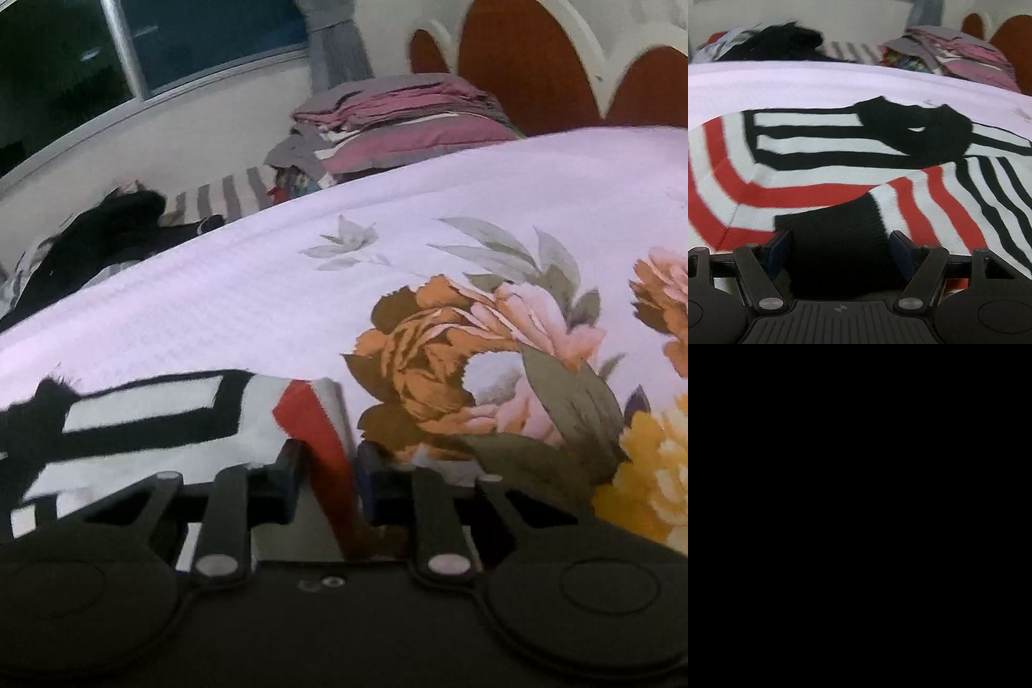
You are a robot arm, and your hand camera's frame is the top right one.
Judging by eye, the striped sweater located at (x=809, y=160) is 20.0 centimeters from the camera.
The photo places pixel (x=874, y=162) at a depth of 21.2 centimeters.
In camera coordinates, pixel (x=754, y=267) has a depth of 7.8 centimeters.
The 3D distance between the striped sweater located at (x=809, y=160) and pixel (x=798, y=133) comes to 4.3 centimeters.
From the viewpoint of this photo, pixel (x=958, y=115) is 30.7 centimeters away.
A string stretched from pixel (x=874, y=162) to pixel (x=1001, y=85) would measure 95.9 centimeters.
